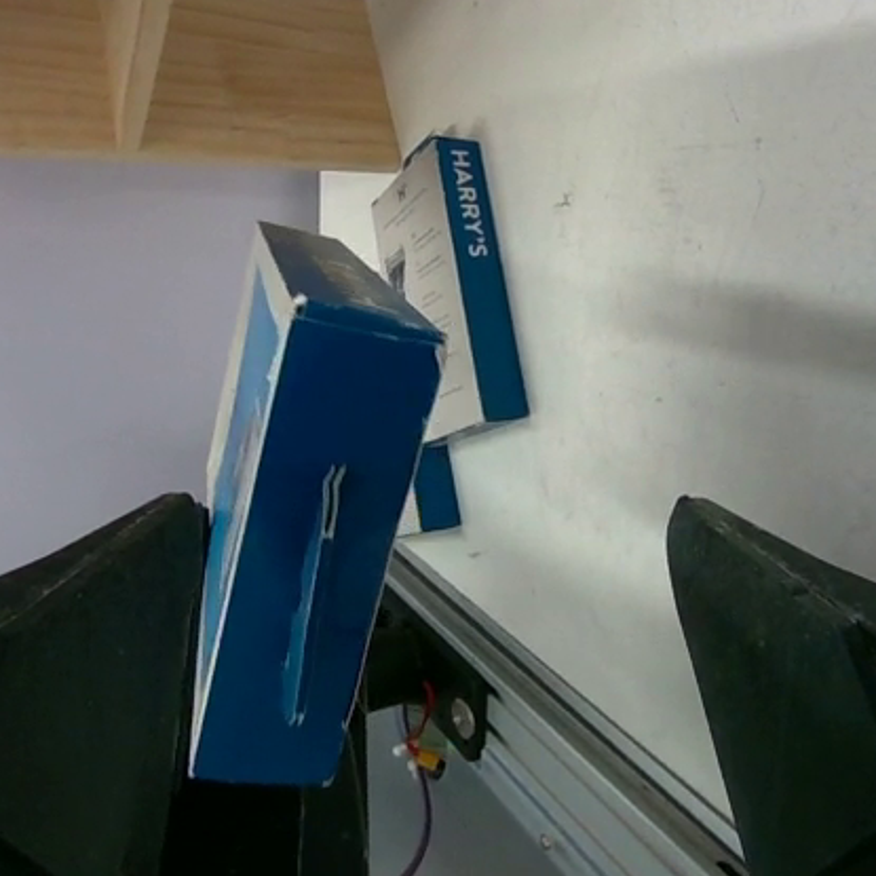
The distance from the gripper fingertips to the box at (431, 220) is what?
[A] 0.419 metres
[B] 0.201 metres

A

